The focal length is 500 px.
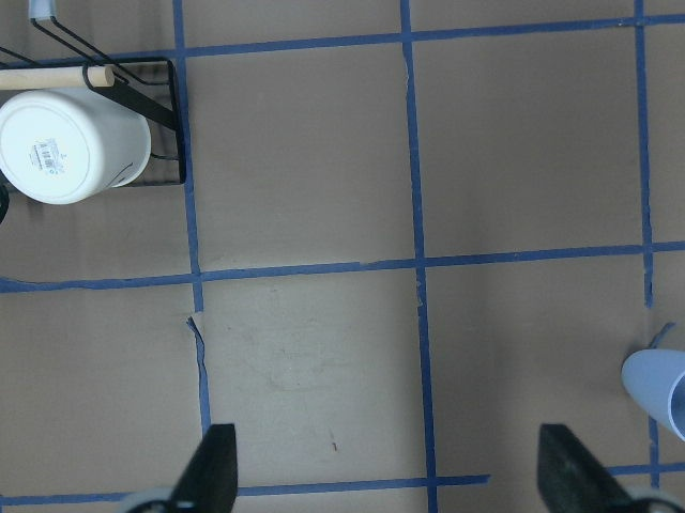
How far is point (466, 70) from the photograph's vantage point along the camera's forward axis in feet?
1.692

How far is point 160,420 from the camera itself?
1.760 ft

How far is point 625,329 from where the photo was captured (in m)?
0.526

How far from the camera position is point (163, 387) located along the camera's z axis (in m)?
0.535

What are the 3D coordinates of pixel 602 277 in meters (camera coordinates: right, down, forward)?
(0.270, 0.023, 0.524)

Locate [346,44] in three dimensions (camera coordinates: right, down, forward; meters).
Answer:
(-0.001, -0.221, 0.516)

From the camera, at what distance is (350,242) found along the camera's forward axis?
0.526 meters

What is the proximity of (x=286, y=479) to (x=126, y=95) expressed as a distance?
0.412 metres

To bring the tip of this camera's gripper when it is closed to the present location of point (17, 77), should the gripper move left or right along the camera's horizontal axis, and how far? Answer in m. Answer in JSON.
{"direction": "left", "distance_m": 0.244}

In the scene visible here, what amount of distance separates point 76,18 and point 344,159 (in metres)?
0.319

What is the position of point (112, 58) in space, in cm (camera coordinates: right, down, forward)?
(-24.7, -20.8, 52.0)

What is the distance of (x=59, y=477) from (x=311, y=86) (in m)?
0.506

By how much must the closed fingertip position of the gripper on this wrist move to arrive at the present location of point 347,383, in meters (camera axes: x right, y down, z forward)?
(-0.012, 0.079, 0.372)

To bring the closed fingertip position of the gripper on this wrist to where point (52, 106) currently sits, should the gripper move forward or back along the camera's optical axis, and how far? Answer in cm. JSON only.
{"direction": "forward", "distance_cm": 20.0}

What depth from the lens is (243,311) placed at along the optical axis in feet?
1.740

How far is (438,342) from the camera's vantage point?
0.529m

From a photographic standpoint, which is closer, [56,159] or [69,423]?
[56,159]

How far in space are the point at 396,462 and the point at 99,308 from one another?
1.185ft

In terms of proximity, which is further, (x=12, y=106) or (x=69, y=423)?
(x=69, y=423)

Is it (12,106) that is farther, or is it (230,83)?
(230,83)

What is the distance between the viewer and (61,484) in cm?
54.1

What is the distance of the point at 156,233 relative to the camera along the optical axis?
20.79 inches

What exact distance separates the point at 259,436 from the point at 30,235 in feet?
1.075

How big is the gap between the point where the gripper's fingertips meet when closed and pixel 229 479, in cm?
5.0

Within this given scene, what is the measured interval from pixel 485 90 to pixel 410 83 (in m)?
0.078
